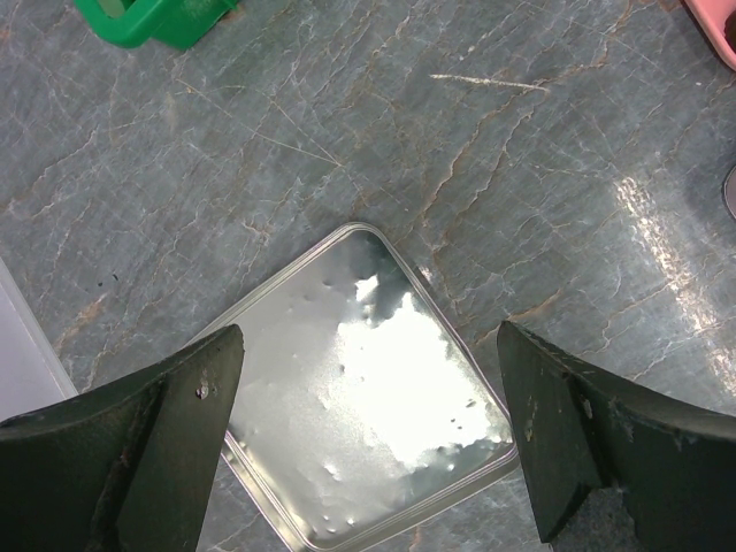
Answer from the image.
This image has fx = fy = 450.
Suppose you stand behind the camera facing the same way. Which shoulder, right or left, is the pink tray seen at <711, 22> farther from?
left
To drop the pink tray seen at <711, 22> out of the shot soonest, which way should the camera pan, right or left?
left
